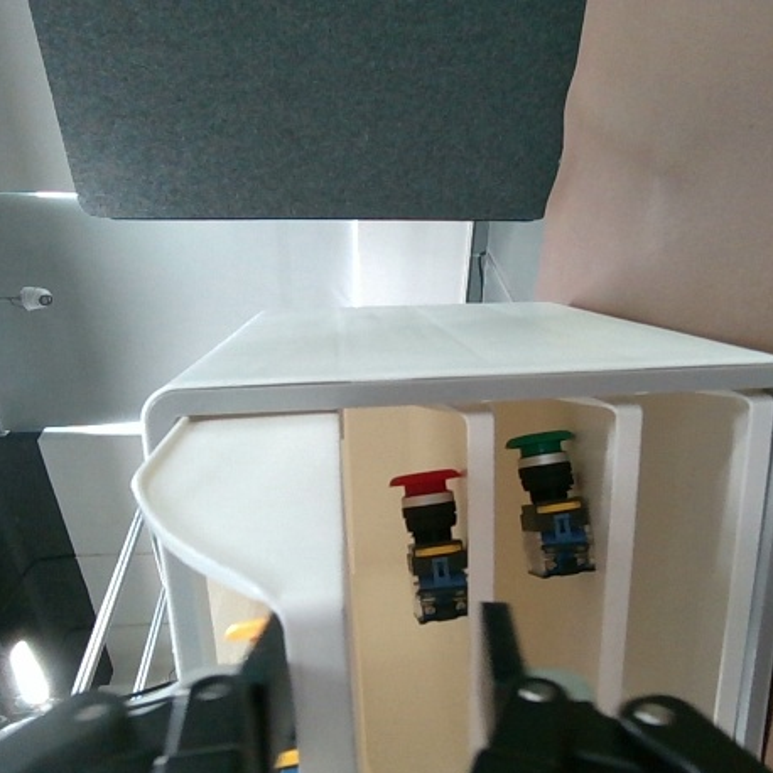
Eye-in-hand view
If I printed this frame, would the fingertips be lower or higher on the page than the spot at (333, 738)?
Higher
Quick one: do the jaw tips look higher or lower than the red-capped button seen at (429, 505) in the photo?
Lower
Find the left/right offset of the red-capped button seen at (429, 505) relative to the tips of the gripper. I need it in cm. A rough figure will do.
Right: 1cm
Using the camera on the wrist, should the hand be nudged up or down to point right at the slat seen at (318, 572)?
Up
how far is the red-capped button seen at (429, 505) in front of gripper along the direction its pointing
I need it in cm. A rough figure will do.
Roughly 18cm
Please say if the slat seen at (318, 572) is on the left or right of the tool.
Left
